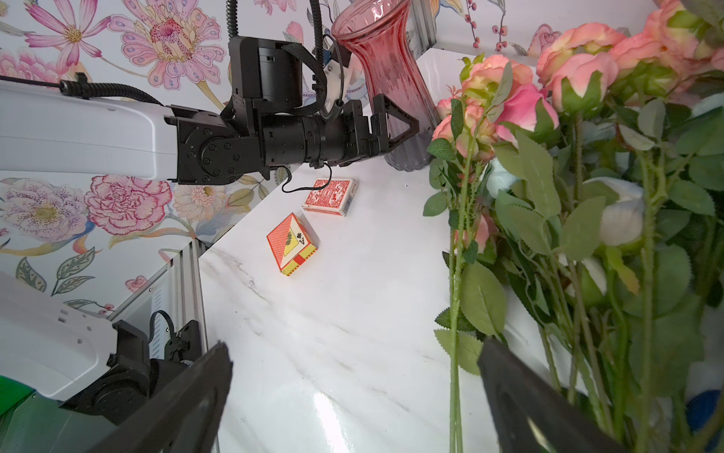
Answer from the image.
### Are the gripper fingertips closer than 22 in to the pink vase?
Yep

